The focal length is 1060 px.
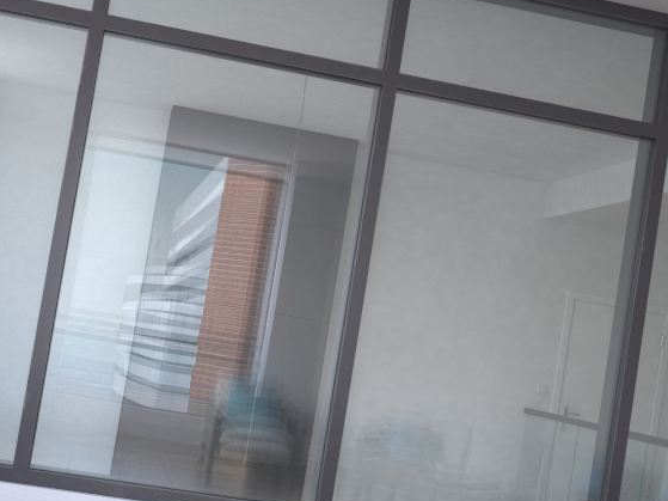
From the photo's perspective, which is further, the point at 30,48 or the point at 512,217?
the point at 512,217

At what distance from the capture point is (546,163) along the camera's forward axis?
15.3 ft

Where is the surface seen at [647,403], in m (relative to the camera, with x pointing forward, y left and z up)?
(4.68, -1.35, -0.66)

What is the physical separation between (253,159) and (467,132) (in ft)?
3.04

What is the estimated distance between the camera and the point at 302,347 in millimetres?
4371

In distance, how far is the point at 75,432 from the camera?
4.15 m

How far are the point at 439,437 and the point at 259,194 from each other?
126 centimetres

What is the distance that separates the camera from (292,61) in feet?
14.5

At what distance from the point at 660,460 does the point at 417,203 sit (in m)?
1.53

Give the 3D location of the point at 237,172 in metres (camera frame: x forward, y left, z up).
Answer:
(4.36, 0.40, 0.32)

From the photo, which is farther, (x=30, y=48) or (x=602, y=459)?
(x=602, y=459)

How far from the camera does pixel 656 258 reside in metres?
4.73

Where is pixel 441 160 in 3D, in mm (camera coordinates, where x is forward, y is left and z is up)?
(4552, -451, 378)

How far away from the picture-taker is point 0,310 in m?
4.12

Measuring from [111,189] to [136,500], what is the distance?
1.25 meters

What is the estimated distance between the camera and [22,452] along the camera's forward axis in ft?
13.4

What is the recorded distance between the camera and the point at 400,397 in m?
4.45

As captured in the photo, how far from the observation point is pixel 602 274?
15.3 feet

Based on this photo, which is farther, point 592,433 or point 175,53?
point 592,433

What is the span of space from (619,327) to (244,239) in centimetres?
167

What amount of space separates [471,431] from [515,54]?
1.62 metres
